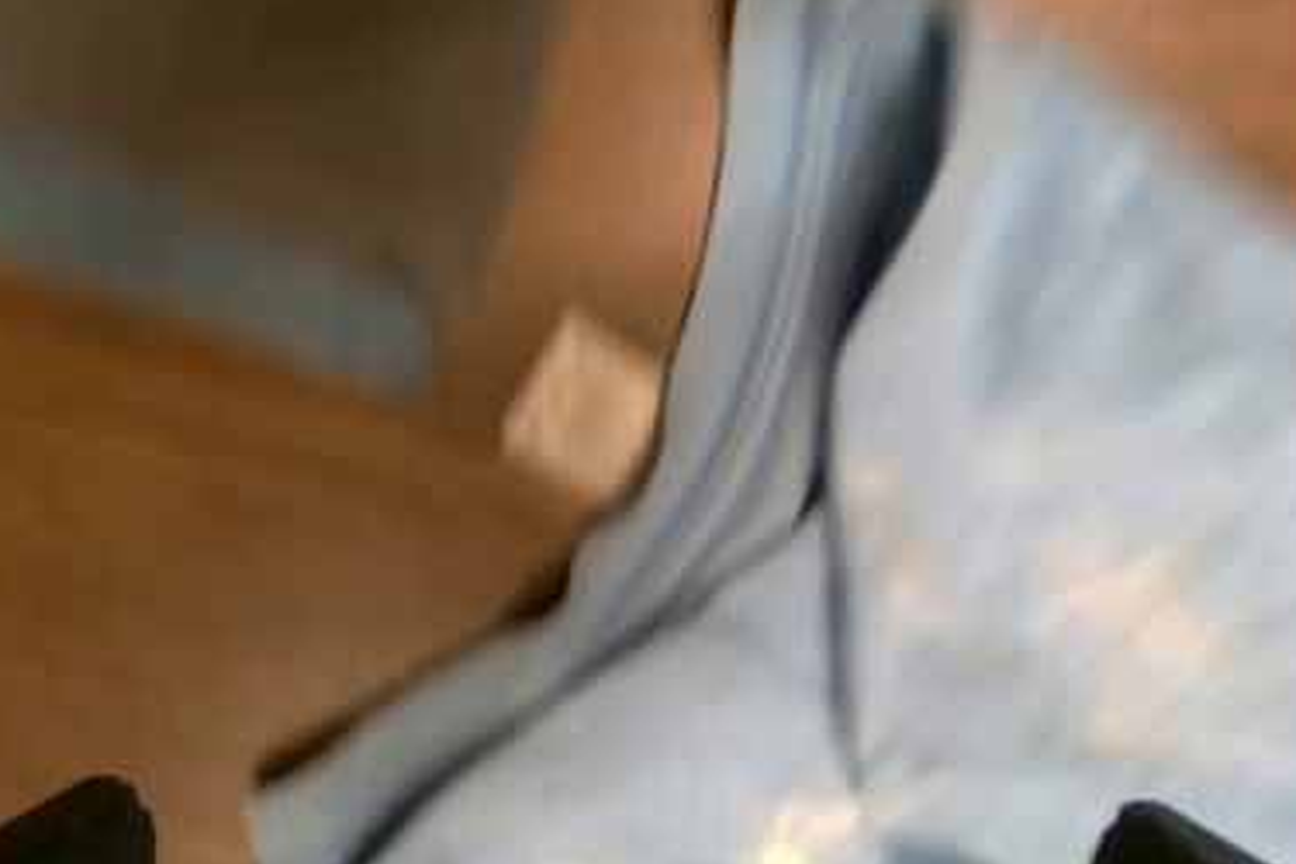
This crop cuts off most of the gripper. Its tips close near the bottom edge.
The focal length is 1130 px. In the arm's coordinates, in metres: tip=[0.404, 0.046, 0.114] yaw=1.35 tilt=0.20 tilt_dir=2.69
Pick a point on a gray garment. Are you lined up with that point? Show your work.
Gray garment: at (1128, 516)
Where the gripper would land: (596, 459)
Offset right in the image: about 0.103 m
Offset up in the image: about -0.012 m
Image right, in the arm's axes = (cos(yaw), sin(yaw)) = (cos(1.35), sin(1.35)) = (0.219, 0.976)
Image up, in the arm's axes = (-sin(yaw), cos(yaw)) = (-0.976, 0.219)
Move = offset right * image right + offset up * image up = 0.103 * (0.219, 0.976) + (-0.012) * (-0.976, 0.219) = (0.034, 0.098) m
Goal = tip + move = (0.404, 0.046) + (0.034, 0.098) = (0.438, 0.144) m
Length of the move = sqrt(0.034^2 + 0.098^2) = 0.104 m
Lined up (within 0.02 m)? 0.104 >= 0.02, so no
